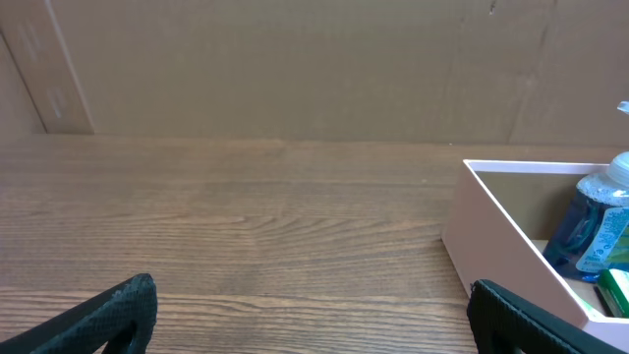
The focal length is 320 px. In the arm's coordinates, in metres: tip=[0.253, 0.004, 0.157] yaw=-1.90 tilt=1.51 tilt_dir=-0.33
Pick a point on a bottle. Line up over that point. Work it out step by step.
Bottle: at (586, 250)
Where the gripper would land: below the image
Gap right in the image ~ 0.260 m
Gap up in the image ~ 0.161 m
Image right, in the arm's axes = (cos(yaw), sin(yaw)) = (cos(-1.90), sin(-1.90)) = (-0.323, -0.946)
Image up, in the arm's axes = (-sin(yaw), cos(yaw)) = (0.946, -0.323)
Move = gap right * image right + gap up * image up = 0.260 * (-0.323, -0.946) + 0.161 * (0.946, -0.323) = (0.068, -0.298) m
New position = tip + move = (0.253, 0.004) + (0.068, -0.298) = (0.321, -0.294) m
Distance to move = sqrt(0.068**2 + (-0.298)**2) = 0.306 m
Lined up to begin with (within 0.02 m)? 0.306 >= 0.02, so no
